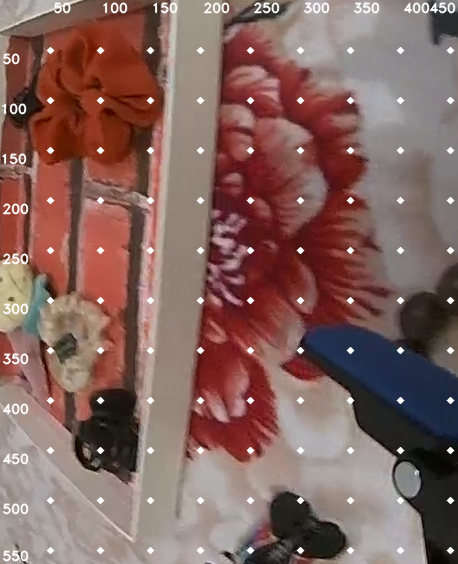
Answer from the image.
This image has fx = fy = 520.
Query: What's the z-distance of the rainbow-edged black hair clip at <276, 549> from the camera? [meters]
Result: 0.242
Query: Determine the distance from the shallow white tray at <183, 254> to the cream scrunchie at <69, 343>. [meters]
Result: 0.131
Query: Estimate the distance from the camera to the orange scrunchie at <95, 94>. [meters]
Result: 0.268
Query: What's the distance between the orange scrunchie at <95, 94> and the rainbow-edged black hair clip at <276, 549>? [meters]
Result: 0.265
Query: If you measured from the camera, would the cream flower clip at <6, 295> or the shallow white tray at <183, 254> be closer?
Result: shallow white tray
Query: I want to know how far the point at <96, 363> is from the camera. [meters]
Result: 0.362
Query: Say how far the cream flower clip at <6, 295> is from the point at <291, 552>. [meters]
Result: 0.280
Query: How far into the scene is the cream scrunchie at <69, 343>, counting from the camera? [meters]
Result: 0.341
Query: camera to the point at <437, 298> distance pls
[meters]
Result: 0.181
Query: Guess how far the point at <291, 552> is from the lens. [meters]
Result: 0.235
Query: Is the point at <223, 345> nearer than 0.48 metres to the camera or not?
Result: yes
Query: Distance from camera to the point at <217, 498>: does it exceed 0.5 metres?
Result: no
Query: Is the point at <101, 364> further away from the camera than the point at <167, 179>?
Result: yes
